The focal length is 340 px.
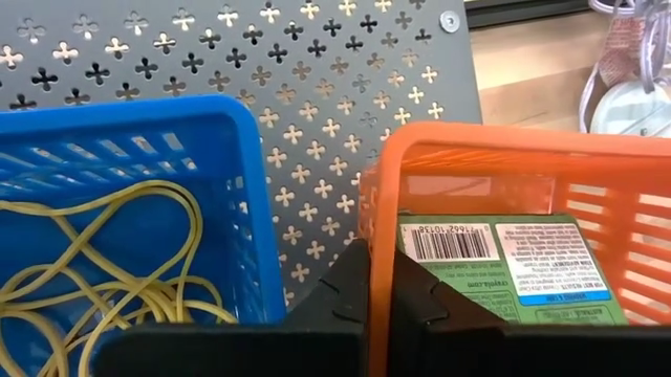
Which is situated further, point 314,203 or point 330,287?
point 314,203

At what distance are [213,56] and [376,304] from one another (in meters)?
0.110

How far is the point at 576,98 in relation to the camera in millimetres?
339

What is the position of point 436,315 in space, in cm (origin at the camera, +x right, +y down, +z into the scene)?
(1.8, 2.2, 6.1)

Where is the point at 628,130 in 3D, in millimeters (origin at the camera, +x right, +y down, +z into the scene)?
(278, -59, 322)

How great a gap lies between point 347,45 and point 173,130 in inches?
3.57

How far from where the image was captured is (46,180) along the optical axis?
100mm

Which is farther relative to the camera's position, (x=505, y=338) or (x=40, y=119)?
(x=40, y=119)

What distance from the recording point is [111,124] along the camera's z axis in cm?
6.8

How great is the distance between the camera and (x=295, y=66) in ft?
0.450

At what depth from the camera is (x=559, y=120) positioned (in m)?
0.334

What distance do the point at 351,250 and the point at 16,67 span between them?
0.423 ft

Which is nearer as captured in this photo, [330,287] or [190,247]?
[330,287]

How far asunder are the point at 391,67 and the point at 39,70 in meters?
0.130

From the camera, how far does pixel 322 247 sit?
0.141 m

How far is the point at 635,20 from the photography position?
0.291m

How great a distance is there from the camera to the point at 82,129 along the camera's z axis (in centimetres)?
6.8

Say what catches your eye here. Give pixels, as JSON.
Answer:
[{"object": "green printed card box", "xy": [503, 266]}]
